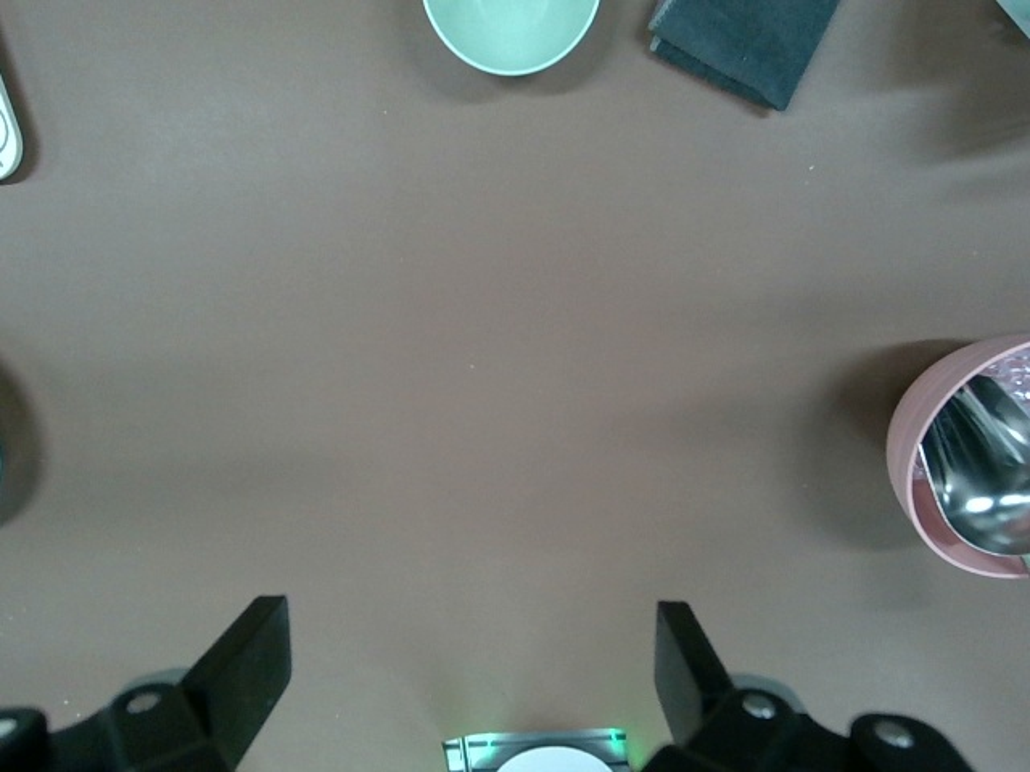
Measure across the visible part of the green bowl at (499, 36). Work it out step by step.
Physical span ≈ 9.7 cm
Edge pixels: (441, 37), (581, 37)
Apparent span = 581 - 441 = 140 px
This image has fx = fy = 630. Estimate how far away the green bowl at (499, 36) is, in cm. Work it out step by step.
Distance from the camera = focal length · physical span / apparent span = 630 · 9.7 / 140 = 43.6 cm
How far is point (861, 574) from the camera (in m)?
0.597
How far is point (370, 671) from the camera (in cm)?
64.1
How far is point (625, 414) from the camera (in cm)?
55.0
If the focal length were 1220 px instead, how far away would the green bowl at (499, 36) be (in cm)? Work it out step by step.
Distance from the camera = focal length · physical span / apparent span = 1220 · 9.7 / 140 = 84.5 cm
